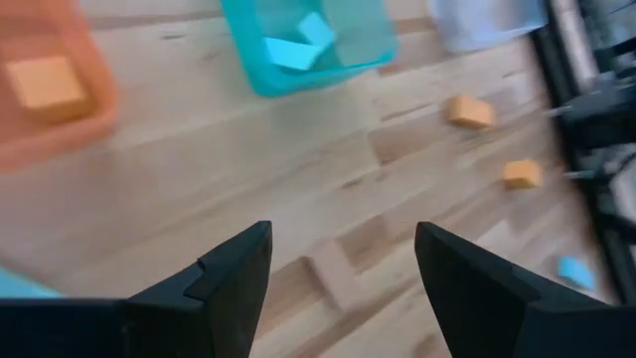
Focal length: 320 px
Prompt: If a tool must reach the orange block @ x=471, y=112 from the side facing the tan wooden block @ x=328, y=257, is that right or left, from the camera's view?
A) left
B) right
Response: A

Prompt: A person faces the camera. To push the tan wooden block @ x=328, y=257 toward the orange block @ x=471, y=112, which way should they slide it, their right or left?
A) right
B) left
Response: B

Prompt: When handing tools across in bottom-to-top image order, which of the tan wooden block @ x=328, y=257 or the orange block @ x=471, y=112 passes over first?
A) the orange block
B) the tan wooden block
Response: B

